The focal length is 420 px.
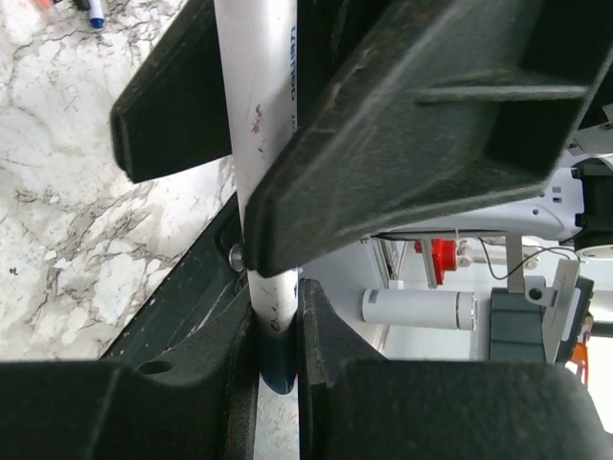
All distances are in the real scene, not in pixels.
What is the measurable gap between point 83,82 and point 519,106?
12.04 inches

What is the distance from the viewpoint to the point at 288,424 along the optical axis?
0.55 m

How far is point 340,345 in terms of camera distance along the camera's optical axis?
3.34 inches

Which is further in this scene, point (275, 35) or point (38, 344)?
point (38, 344)

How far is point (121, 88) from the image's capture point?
1.087ft

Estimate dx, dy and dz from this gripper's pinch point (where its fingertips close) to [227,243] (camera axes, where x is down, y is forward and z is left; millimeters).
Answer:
(-6, 287, 74)

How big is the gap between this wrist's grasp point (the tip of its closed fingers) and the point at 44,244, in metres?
0.21

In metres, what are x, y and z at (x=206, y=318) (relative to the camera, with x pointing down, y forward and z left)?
(0.087, 0.407, 0.099)

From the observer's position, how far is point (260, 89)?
0.07 meters

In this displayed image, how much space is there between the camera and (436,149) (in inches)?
3.15

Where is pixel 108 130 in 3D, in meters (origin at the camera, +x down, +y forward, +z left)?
(-0.077, 0.319, 0.153)

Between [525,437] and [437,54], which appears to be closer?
[525,437]

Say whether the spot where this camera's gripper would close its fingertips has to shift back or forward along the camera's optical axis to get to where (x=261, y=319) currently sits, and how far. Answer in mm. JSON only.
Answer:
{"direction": "back", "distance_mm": 45}

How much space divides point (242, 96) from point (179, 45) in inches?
0.77

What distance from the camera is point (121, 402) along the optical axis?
0.115 feet

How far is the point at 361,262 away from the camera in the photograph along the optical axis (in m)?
0.82

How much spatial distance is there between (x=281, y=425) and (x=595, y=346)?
275.1cm

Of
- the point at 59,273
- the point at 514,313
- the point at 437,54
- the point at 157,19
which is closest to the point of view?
the point at 437,54

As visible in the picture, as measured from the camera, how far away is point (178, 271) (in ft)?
1.25

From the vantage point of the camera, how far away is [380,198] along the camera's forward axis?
0.07 meters

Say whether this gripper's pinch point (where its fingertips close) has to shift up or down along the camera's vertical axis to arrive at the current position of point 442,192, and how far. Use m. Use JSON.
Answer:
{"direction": "up", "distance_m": 0.028}

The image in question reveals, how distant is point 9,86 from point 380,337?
0.82m

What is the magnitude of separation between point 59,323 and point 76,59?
187 millimetres

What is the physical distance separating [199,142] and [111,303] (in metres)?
0.27

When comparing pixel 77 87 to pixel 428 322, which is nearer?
pixel 77 87

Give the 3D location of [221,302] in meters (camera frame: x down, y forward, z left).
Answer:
(0.076, 0.431, 0.088)

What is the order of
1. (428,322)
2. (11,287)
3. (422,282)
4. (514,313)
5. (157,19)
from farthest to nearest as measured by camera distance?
(514,313)
(422,282)
(428,322)
(157,19)
(11,287)
